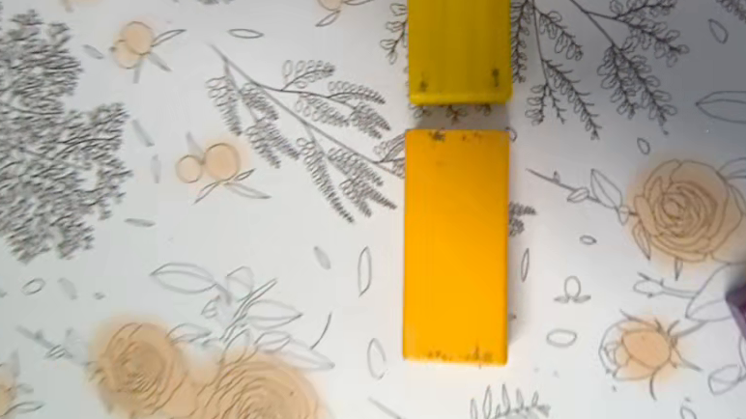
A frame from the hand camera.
> The yellow block at x=452, y=159 less wide than 1 cm?
no
> Checking: how far is the yellow block at x=452, y=159 from my camera right now? Tell me briefly.
The yellow block at x=452, y=159 sits about 18.1 cm away.
